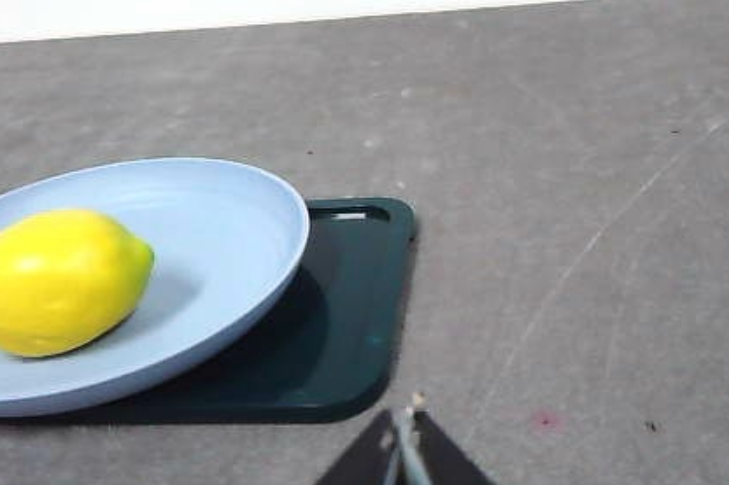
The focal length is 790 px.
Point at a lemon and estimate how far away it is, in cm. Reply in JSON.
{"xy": [51, 282], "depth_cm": 31.0}
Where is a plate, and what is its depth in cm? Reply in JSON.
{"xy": [221, 235], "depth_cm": 39.7}
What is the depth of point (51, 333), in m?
0.318
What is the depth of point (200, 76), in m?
0.638
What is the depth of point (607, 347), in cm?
32.1
